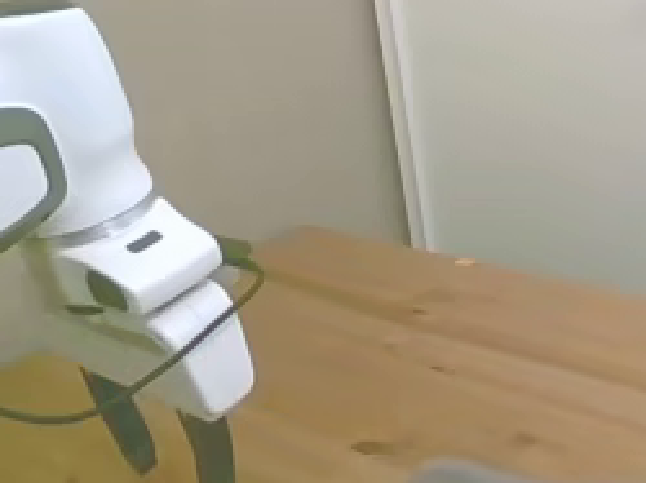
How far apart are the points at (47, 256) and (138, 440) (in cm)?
19.2
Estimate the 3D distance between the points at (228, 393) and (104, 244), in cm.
11.5
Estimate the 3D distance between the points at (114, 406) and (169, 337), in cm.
16.2
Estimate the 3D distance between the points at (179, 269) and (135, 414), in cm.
19.1
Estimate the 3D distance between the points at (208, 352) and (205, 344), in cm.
0.5
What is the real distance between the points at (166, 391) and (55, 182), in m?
0.16
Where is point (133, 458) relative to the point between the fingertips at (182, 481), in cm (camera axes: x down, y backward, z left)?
-1.1, -1.4, 3.9
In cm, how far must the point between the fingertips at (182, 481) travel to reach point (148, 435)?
4.6
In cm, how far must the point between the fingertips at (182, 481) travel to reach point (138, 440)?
4.6
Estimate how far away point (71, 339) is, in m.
0.69
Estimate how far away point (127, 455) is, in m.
0.72
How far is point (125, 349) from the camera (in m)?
0.64
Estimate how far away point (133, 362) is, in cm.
64.0
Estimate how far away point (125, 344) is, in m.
0.64
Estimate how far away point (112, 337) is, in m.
0.65
